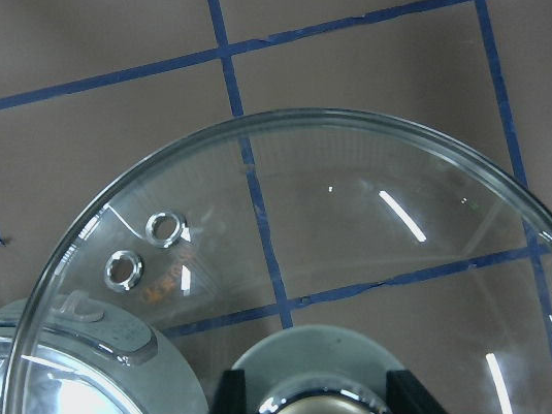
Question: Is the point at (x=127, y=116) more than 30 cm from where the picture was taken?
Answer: yes

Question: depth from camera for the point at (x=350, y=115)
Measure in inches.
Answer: It's 8.0 in away.

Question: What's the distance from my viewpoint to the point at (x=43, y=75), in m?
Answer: 0.439 m, roughly.

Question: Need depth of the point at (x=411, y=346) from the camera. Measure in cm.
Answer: 42.9 cm.

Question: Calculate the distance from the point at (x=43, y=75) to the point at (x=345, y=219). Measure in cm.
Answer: Somewhere around 30.2 cm.

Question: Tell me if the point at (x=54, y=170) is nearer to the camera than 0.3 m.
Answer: no

